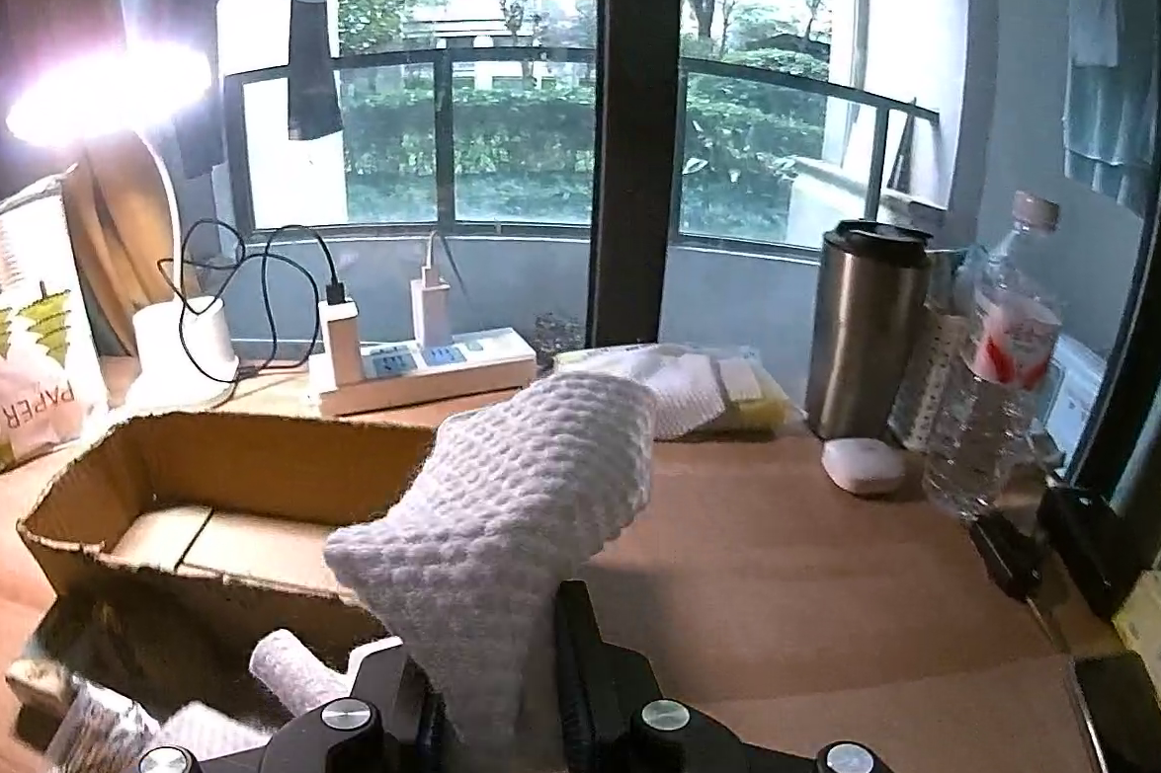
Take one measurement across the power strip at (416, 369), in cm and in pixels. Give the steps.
Physical span ≈ 19.0 cm
Edge pixels: (310, 387), (534, 351)
Apparent span = √((534 − 310)² + (387 − 351)²) = 227 px
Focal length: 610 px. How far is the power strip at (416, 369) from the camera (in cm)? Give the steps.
Depth = focal length × physical span / apparent span = 610 × 19.0 / 227 = 51.1 cm
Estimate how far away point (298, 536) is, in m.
0.35
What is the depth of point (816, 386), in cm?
43.8
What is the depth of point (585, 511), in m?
0.10
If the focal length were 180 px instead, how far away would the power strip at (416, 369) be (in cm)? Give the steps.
Depth = focal length × physical span / apparent span = 180 × 19.0 / 227 = 15.1 cm
